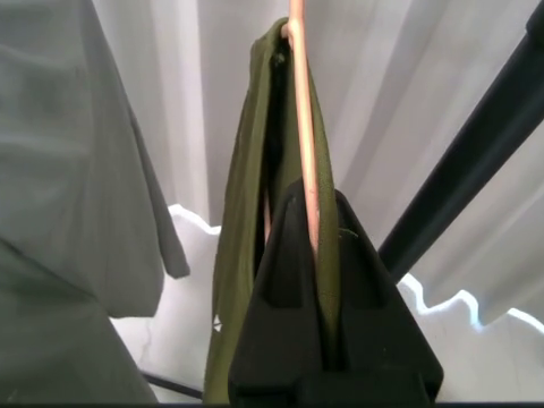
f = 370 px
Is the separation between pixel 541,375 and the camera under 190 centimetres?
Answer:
yes
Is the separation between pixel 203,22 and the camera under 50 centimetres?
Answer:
no
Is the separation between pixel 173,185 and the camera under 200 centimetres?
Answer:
yes
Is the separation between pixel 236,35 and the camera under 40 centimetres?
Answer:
no
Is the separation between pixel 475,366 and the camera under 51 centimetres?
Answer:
no
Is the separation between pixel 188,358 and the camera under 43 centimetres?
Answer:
no
